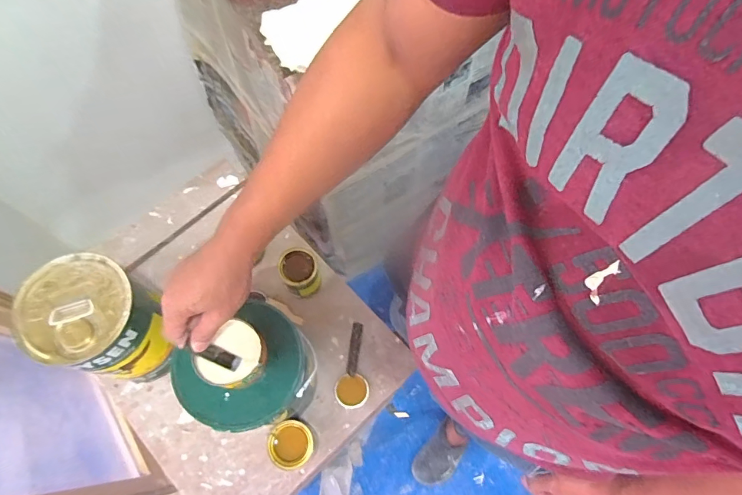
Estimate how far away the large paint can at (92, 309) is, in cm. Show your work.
Opposite edges: (11, 316), (161, 316)
Physical span ≈ 23.9 cm
Span in pixels = 161 - 11 = 150 px
Focal length ≈ 410 px
Distance = focal length · physical span / span in pixels = 410 · 23.9 / 150 = 65.3 cm
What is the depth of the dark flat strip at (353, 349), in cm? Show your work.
Opposite edges: (358, 322), (350, 376)
Physical span ≈ 10.2 cm
Span in pixels = √((358 - 350)² + (376 - 322)²) = 55 px
Distance = focal length · physical span / span in pixels = 410 · 10.2 / 55 = 76.0 cm
